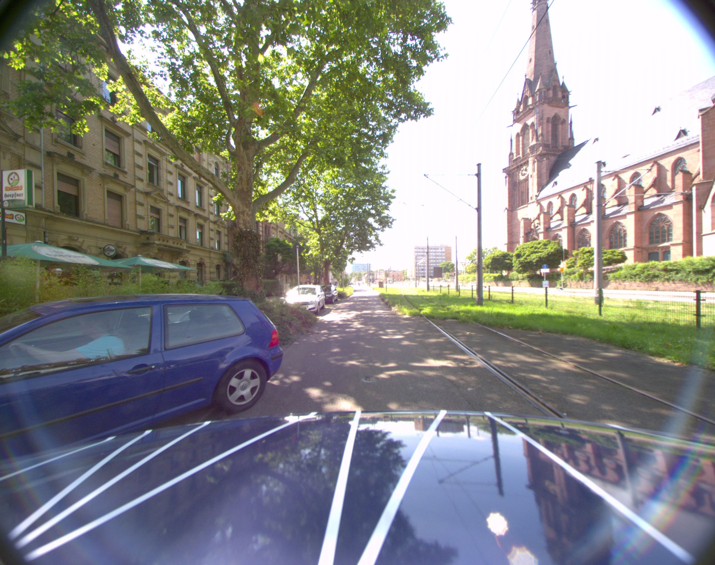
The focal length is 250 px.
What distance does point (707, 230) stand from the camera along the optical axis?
26859 millimetres

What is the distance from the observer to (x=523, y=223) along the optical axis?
193 ft

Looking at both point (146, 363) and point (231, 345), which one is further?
point (231, 345)

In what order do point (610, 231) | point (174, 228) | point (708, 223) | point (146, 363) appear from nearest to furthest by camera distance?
point (146, 363)
point (174, 228)
point (708, 223)
point (610, 231)

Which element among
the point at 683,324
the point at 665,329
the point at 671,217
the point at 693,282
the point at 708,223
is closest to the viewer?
the point at 665,329

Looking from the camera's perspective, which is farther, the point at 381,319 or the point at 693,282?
the point at 693,282

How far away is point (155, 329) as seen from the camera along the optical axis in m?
2.55

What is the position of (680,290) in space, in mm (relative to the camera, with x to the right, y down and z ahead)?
(30391, 519, 23737)

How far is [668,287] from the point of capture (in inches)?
971

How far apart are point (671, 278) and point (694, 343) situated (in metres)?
29.4

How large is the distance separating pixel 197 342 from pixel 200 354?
0.15 m

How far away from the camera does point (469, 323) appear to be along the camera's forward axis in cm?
939

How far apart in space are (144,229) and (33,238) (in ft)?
21.3

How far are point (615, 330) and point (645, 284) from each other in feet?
102

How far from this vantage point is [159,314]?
2670 millimetres

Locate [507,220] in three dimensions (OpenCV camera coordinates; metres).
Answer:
(41.19, -18.03, 69.65)

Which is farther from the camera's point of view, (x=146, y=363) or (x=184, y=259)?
(x=184, y=259)

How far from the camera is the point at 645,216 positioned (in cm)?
3842

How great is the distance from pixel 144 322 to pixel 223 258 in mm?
28929

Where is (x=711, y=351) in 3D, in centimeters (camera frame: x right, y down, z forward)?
(711, 134, 507)

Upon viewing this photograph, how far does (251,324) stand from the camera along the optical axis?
3.28 m

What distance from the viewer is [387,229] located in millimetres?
24512

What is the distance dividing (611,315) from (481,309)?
4.89m
